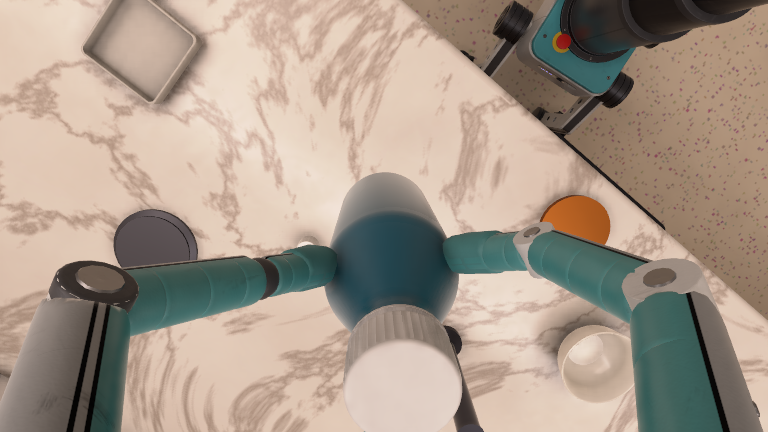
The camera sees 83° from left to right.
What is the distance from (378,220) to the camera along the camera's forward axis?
168mm

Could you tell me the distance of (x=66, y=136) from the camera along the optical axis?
1.822 ft

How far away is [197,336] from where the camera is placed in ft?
2.065

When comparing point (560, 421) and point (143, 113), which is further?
point (560, 421)

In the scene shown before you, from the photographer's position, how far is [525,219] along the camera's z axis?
0.596 metres

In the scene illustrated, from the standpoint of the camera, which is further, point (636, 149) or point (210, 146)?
point (636, 149)

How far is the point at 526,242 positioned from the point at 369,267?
5.2 cm

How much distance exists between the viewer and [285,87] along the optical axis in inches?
21.51

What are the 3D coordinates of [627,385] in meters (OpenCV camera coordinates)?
(0.337, 0.234, 0.606)

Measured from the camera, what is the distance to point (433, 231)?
17.0 centimetres

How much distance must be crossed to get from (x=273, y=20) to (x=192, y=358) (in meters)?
0.479

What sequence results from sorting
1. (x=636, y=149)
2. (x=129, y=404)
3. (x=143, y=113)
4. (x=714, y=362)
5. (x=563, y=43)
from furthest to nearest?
1. (x=636, y=149)
2. (x=563, y=43)
3. (x=129, y=404)
4. (x=143, y=113)
5. (x=714, y=362)

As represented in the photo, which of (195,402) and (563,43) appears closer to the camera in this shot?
(195,402)

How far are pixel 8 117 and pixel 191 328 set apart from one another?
1.157 ft

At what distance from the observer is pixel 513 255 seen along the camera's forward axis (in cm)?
13.8

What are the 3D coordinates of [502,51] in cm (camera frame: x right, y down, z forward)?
(30.4, -42.2, 112.5)

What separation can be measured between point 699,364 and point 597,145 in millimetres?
1595

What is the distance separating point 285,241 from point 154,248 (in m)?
0.172

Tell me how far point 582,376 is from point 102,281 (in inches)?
27.23

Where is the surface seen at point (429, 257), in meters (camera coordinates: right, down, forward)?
(0.016, 0.015, 0.156)

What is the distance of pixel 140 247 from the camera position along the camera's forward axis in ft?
1.908

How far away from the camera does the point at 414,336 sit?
0.107 meters

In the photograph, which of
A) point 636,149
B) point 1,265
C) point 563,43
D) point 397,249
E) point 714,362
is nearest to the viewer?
point 714,362
